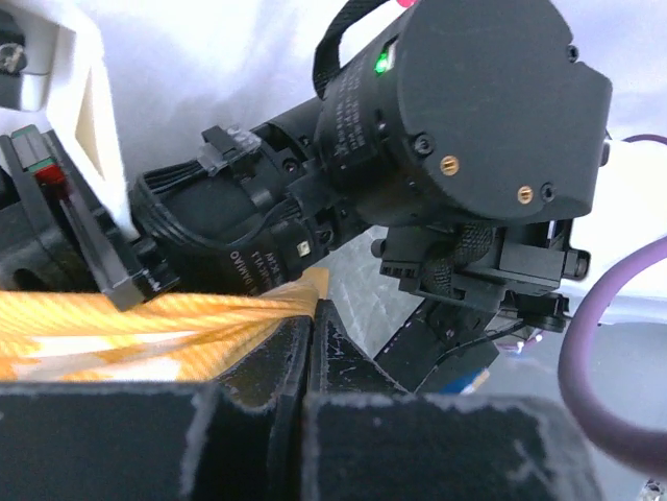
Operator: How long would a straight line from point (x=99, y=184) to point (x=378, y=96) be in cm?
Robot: 7.5 centimetres
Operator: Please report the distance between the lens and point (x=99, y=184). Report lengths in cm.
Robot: 11.7 centimetres
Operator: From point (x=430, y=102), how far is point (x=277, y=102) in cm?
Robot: 20.3 centimetres
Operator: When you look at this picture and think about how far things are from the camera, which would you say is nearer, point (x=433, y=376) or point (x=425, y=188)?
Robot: point (x=425, y=188)
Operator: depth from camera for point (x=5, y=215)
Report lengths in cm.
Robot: 11.6 centimetres
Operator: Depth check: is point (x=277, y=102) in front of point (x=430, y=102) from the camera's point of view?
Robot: nope
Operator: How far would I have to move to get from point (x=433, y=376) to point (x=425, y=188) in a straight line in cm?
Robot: 44.6 centimetres
